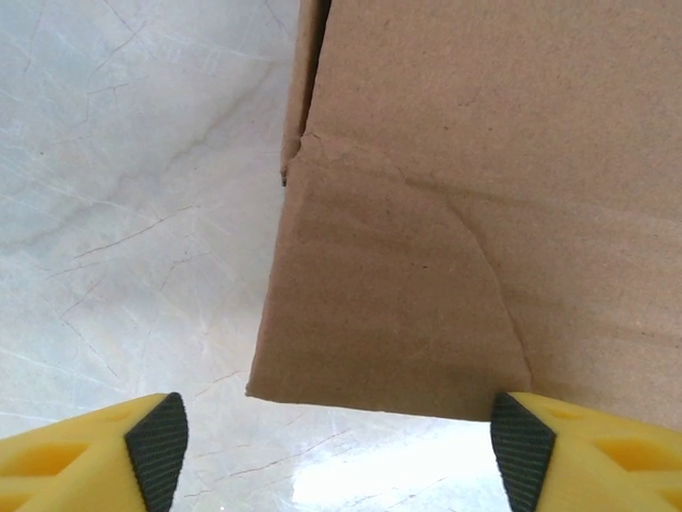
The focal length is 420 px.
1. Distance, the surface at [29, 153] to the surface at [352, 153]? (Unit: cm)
approximately 10.7 centimetres
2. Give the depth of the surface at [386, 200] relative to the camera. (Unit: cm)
approximately 10.4 centimetres
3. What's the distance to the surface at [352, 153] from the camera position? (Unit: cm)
approximately 10.4 centimetres
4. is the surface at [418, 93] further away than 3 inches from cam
yes
